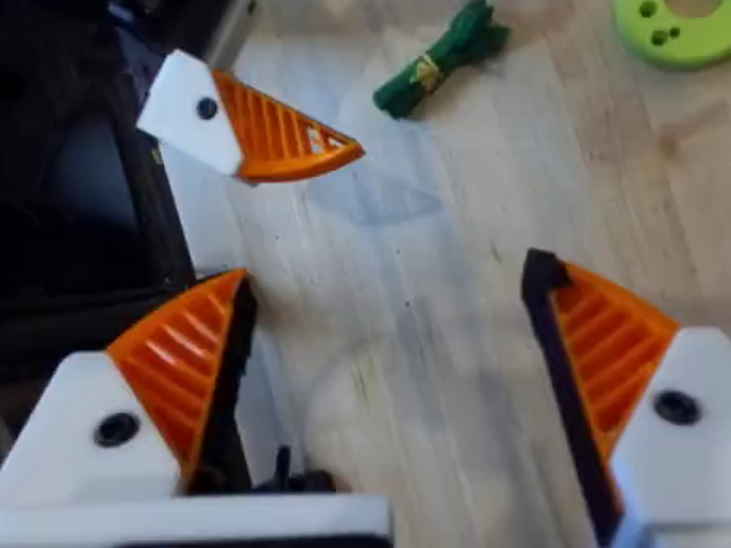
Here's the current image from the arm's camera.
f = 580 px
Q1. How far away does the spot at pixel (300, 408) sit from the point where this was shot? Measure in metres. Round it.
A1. 0.46m

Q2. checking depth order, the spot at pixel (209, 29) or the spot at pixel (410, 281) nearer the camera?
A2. the spot at pixel (209, 29)

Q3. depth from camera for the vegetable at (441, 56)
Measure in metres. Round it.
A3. 0.40m

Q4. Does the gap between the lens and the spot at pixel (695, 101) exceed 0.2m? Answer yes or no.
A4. yes

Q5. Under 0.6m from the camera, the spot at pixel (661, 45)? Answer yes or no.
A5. yes

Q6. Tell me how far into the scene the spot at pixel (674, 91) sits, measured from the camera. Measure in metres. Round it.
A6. 0.38m

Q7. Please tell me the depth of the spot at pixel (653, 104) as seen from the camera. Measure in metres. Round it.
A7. 0.39m

